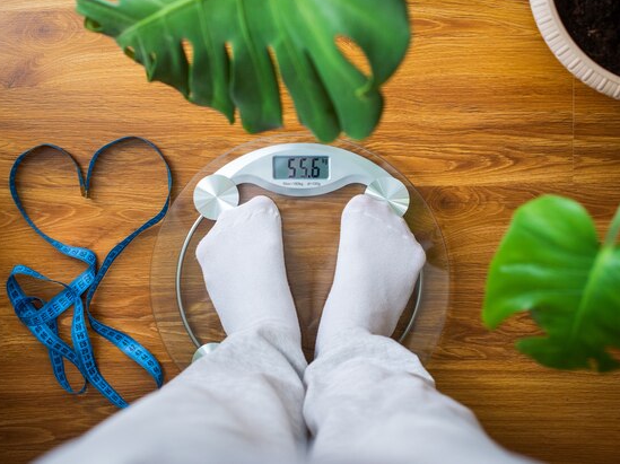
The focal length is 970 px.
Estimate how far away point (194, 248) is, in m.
1.110
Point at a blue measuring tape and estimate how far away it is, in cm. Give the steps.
Pixel: (79, 295)
Edges: (68, 152), (84, 390)
Span in the image = sqrt((84 - 68)^2 + (390 - 152)^2) = 239 px
Actual span: about 27.3 cm
Depth = focal length * actual span / span in the image = 970 * 27.3 / 239 = 110.8 cm
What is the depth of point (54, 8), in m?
1.096
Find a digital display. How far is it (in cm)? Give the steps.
Pixel: (300, 167)
Edges: (273, 167), (329, 167)
Span in the image = 329 - 273 = 56 px
Actual span: about 6.2 cm
Depth = focal length * actual span / span in the image = 970 * 6.2 / 56 = 107.4 cm
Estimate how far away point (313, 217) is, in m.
1.106
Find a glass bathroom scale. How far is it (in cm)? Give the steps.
Pixel: (304, 238)
Edges: (155, 250), (437, 225)
Span in the image = sqrt((437 - 155)^2 + (250 - 225)^2) = 283 px
Actual span: about 32.2 cm
Depth = focal length * actual span / span in the image = 970 * 32.2 / 283 = 110.4 cm
